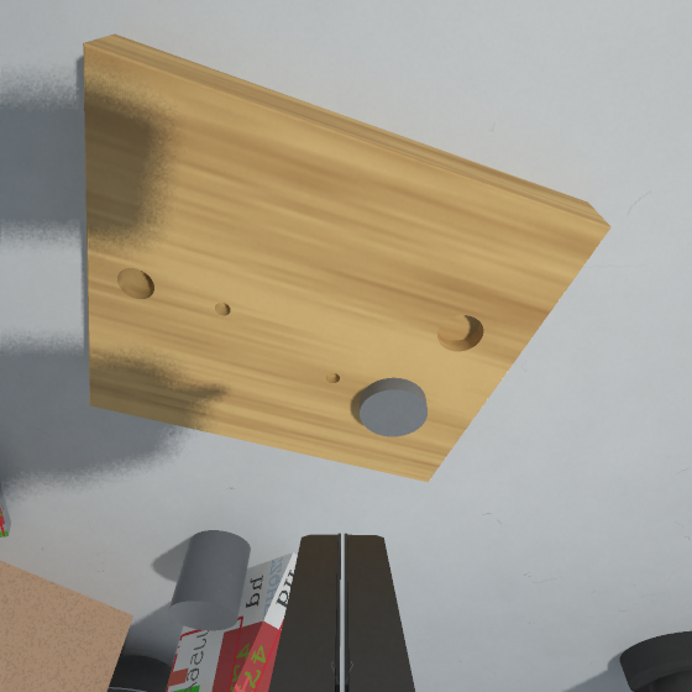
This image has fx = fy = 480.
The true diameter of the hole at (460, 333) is 0.6in.
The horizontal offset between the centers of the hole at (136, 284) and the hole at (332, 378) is 2.9in.
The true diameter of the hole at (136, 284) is 0.5in.
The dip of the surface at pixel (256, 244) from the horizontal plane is 0°.
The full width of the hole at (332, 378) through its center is 0.2in.
